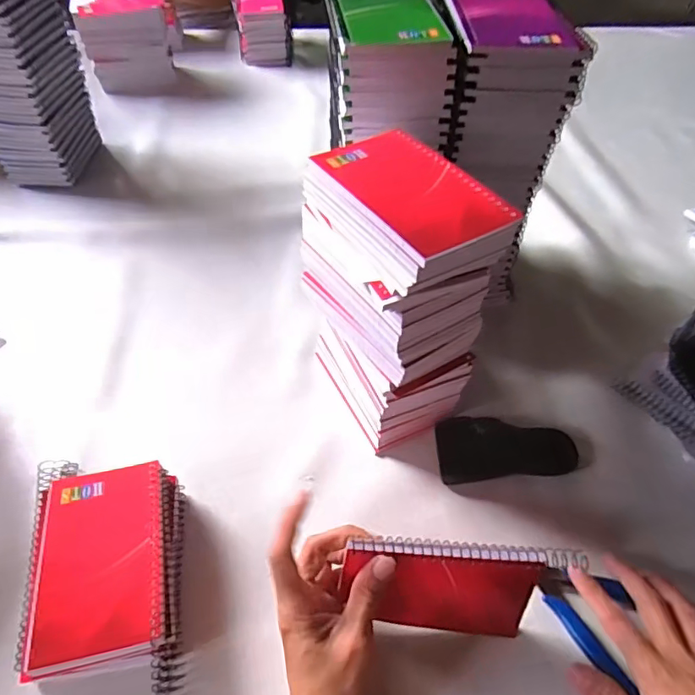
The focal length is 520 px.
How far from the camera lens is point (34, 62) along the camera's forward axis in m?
0.637

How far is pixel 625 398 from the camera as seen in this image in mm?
507

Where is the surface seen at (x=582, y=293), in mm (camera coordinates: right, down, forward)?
(273, -62, 611)

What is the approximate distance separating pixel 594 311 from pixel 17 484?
61.0 cm

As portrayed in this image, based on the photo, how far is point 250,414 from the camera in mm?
508

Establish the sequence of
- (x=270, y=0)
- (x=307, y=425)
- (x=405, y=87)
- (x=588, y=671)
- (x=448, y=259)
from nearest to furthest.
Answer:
1. (x=448, y=259)
2. (x=588, y=671)
3. (x=405, y=87)
4. (x=307, y=425)
5. (x=270, y=0)

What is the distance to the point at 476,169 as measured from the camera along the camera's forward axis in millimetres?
477

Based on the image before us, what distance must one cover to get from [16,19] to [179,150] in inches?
9.66

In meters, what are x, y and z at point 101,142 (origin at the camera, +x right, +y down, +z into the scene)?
(-0.371, -0.310, 0.788)

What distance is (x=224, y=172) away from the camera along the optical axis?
77.3 centimetres

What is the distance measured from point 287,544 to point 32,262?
504mm

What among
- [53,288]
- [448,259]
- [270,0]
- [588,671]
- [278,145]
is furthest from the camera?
[270,0]

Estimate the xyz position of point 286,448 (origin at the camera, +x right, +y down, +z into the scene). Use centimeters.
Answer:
(-5.6, 9.2, 47.8)

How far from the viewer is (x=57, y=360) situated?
21.42 inches

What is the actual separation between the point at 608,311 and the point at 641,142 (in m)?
0.472

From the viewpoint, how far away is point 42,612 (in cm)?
34.1

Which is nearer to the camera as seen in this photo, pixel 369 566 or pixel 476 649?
pixel 369 566

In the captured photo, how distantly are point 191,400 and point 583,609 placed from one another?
38.1 centimetres

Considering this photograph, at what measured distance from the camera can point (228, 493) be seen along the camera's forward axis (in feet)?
1.468

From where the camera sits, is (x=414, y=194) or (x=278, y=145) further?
(x=278, y=145)

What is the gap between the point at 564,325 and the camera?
58.9 cm

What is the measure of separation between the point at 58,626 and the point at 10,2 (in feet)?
2.121

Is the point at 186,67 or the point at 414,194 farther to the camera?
the point at 186,67
